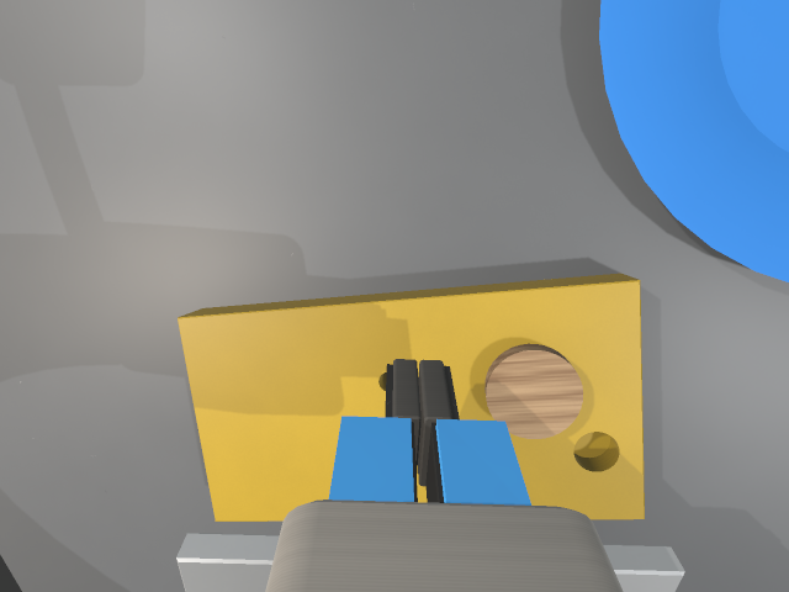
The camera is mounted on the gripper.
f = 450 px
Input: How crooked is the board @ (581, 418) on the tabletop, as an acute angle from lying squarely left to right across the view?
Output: ~6°
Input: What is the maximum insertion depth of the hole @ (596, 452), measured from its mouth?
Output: ~1.0 cm
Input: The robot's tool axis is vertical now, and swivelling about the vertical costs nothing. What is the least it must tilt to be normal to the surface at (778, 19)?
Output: ~0°
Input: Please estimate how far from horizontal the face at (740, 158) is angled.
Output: ~21°
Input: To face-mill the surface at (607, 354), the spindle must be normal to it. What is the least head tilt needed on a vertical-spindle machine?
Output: ~0°
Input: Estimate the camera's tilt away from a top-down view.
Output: ~13°
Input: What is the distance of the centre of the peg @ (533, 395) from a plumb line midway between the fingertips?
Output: ~4.2 cm
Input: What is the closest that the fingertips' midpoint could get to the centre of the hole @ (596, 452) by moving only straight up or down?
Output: ~7.5 cm
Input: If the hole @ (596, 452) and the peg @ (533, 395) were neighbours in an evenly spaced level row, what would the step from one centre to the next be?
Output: ~3.6 cm
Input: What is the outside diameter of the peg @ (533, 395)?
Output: ~3.5 cm
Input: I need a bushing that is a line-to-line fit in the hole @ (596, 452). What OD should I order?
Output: ~1.7 cm
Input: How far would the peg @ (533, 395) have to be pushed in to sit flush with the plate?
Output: ~0.8 cm
